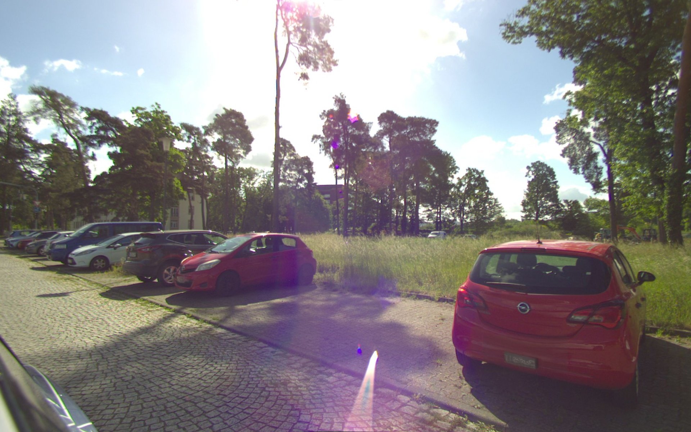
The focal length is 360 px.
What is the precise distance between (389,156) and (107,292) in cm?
5176

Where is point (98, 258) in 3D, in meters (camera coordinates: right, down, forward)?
(-9.63, 1.69, 14.30)

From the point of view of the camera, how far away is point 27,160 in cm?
6297

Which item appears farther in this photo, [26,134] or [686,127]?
[26,134]

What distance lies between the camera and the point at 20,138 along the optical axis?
63070 millimetres

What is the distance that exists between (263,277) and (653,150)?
82.8 ft

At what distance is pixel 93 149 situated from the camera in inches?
1445

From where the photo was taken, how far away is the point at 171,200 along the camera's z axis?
52.1 meters

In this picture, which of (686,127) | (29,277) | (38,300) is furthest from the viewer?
(686,127)

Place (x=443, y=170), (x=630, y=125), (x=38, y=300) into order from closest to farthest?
(x=38, y=300)
(x=630, y=125)
(x=443, y=170)

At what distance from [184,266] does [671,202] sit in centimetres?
2433

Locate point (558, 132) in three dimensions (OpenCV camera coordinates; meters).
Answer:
(25.25, -9.20, 41.46)

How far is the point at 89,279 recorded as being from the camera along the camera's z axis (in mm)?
12874

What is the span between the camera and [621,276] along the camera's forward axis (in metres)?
4.04

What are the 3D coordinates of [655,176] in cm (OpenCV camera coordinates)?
(2057, -243, 2342)

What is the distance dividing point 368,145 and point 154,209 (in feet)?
102

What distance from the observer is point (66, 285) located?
37.8 ft

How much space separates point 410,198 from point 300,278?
58082 millimetres

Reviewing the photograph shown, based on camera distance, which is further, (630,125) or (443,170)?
(443,170)

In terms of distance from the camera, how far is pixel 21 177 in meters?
62.1

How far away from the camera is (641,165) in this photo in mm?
21319

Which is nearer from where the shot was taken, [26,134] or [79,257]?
[79,257]

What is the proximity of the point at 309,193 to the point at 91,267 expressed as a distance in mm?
59692
